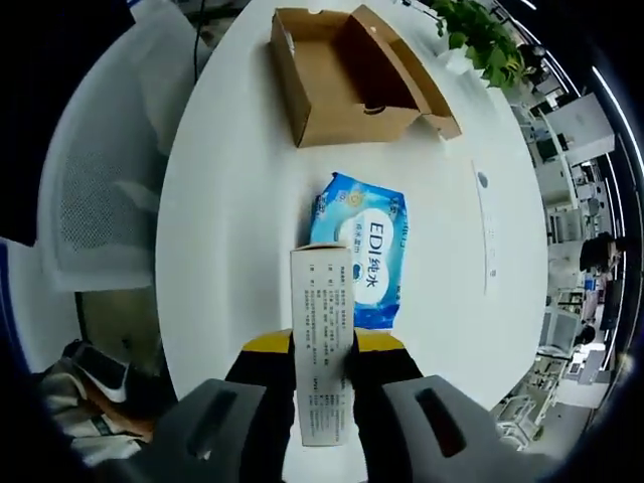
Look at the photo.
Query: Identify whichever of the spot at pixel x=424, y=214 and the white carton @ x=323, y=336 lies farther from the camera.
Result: the spot at pixel x=424, y=214
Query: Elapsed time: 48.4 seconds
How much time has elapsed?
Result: The elapsed time is 48.4 seconds.
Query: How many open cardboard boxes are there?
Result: Just one
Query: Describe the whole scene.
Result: A gripper with yellow-tipped fingers holds a slim white box covered in printed text above a white surface. Behind it lie a blue and white soft packet and an open brown box, with a green plant near the far edge. A mesh-backed chair is on the left, and a cluttered room stretches away on the right.
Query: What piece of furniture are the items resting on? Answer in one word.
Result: Table
